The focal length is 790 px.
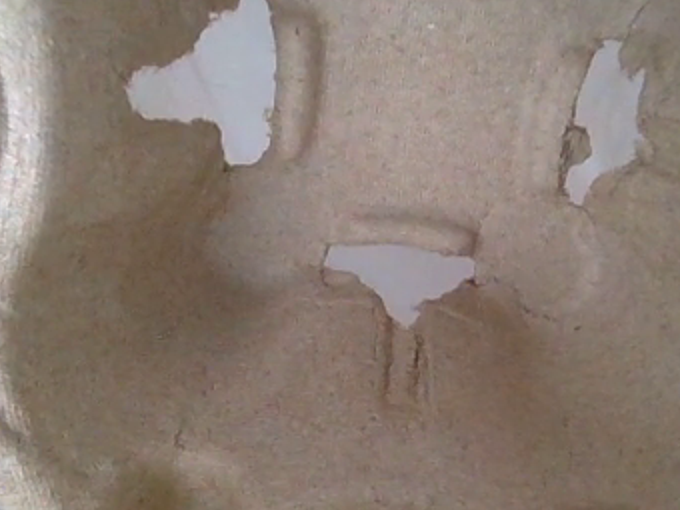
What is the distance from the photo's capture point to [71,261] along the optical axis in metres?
0.082

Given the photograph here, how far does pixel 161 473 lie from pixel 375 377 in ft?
0.088

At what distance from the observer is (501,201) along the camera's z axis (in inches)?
3.96

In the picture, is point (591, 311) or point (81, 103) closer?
point (81, 103)

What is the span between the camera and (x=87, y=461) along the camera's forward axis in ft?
0.279

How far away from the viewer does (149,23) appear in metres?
0.085

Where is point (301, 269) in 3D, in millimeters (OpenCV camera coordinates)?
(-5, 2, 104)

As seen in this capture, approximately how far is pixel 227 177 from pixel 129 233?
0.017 m

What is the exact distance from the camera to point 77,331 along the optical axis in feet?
0.279

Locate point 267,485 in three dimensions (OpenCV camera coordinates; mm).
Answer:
(-8, 25, 83)

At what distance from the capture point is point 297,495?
82mm

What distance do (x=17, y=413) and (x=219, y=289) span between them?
0.097ft

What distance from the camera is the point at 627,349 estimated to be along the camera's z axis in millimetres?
95

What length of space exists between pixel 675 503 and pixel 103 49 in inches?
3.11

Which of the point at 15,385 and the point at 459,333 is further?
the point at 459,333

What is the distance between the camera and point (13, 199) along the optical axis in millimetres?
75

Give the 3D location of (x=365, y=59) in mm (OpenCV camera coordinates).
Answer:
(3, -23, 95)

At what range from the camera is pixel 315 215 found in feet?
0.335

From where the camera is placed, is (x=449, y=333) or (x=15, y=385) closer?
(x=15, y=385)
